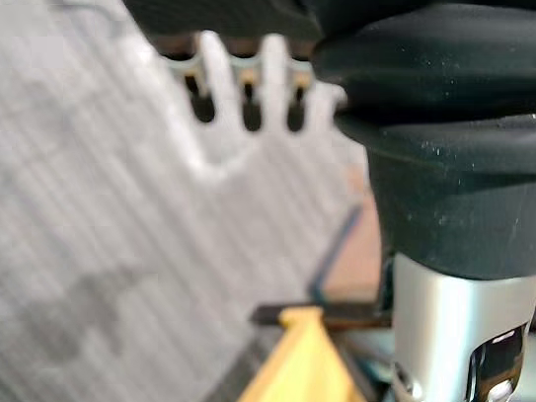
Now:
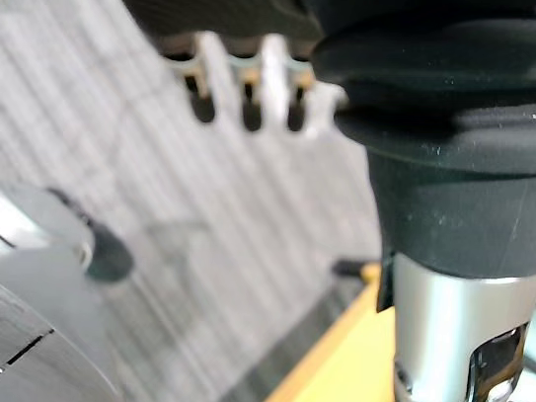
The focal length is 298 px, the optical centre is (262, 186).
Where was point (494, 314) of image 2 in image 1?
on the gripper
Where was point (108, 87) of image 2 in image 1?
out of view
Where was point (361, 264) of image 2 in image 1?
[280, 308]
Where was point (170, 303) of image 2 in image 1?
[47, 392]
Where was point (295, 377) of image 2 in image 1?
out of view
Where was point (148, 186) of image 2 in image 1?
[20, 246]
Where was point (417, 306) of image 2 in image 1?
on the gripper
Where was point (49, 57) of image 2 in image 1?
out of view
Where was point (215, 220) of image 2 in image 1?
[111, 279]
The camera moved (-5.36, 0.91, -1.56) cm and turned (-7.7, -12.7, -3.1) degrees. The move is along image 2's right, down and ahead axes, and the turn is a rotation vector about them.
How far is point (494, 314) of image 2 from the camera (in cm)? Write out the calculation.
Same point in image 1: it moves with the camera, so can't triangulate
Estimated depth ~ 6.6 cm
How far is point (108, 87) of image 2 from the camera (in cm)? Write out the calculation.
Same point in image 1: out of view, so can't triangulate
Estimated depth ~ 54.4 cm
